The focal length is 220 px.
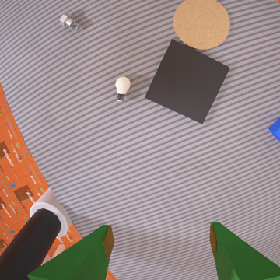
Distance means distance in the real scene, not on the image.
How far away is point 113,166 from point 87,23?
24.5 cm

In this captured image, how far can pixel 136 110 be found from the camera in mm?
358

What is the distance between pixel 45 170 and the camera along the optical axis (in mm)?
408

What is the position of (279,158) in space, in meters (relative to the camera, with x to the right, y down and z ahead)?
(0.252, 0.035, 0.350)

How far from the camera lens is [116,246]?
1.444 feet

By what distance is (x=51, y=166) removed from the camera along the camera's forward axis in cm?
40.4

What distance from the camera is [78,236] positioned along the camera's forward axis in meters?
1.453

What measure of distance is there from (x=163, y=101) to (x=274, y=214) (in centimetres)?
32.1

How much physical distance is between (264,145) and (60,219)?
0.410 metres

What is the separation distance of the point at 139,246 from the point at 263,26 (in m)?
0.479

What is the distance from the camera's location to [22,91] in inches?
14.62

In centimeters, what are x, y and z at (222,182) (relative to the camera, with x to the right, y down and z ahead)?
(14.6, 7.6, 37.4)

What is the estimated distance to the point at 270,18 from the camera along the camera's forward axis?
288 mm

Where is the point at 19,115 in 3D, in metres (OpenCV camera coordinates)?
(-0.230, -0.045, 0.385)

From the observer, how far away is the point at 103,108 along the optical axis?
36.3 centimetres

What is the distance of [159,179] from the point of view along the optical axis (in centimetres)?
38.6
